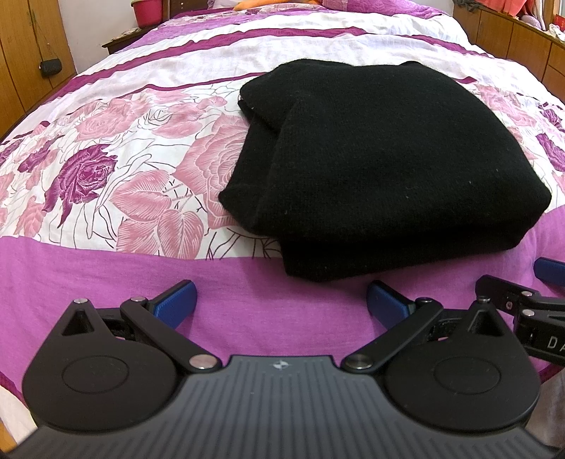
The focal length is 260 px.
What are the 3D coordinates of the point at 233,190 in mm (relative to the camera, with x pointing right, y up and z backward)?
(-30, 19, -160)

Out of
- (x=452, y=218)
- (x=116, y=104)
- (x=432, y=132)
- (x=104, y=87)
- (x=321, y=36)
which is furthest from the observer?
(x=321, y=36)

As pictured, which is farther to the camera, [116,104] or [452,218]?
[116,104]

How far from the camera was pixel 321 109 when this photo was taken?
5.92 inches

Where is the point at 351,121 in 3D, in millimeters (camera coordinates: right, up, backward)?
(40, 58, -143)

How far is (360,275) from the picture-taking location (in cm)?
13.1

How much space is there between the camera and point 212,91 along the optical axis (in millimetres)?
293

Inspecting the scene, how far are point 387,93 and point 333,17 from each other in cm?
68.2

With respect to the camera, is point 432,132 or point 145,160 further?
point 145,160

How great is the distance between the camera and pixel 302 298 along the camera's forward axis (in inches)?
5.23

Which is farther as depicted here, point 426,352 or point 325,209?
point 325,209

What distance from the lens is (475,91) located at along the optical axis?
11.32 inches

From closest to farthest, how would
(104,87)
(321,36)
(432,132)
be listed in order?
(432,132), (104,87), (321,36)

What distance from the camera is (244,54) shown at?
371 mm

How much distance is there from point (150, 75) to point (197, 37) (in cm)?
37.8

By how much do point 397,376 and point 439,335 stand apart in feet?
0.14

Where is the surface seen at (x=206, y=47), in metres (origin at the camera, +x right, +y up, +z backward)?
(-0.167, 0.382, -0.472)

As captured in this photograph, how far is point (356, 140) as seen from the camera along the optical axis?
0.13 metres

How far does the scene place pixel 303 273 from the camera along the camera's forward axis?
0.13m

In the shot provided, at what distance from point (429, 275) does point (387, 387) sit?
11.0 centimetres

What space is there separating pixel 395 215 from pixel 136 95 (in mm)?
375

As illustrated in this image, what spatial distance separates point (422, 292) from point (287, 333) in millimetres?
80

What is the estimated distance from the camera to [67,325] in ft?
0.20
